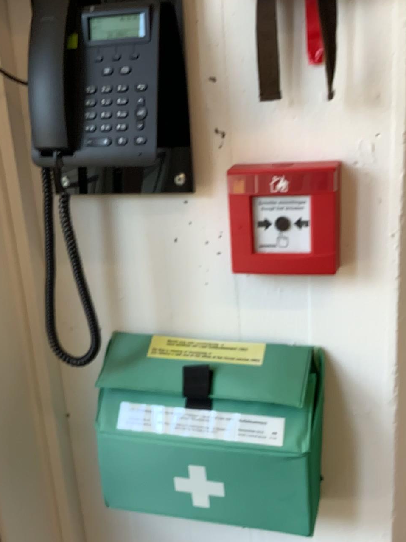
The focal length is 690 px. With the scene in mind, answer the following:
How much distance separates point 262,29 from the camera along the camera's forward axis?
0.81m

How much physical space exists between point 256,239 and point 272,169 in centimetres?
9

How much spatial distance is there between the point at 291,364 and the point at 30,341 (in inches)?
15.3

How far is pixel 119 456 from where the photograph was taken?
94 centimetres

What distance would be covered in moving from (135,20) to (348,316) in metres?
0.45

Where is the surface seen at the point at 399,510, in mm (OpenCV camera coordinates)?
(286, 348, 979)

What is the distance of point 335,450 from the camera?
0.96 meters

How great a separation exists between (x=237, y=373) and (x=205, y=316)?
100mm

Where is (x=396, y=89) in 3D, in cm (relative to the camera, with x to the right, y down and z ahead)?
(22, -21, 80)

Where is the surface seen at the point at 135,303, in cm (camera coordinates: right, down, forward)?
(-10, 5, 97)

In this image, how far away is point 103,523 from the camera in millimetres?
1119

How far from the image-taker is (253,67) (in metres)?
0.83

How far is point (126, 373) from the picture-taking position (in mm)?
942

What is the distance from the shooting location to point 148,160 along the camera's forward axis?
803 mm

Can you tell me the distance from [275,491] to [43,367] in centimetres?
39

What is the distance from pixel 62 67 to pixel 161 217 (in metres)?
0.23

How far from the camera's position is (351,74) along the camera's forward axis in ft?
2.65

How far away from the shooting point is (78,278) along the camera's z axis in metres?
0.92
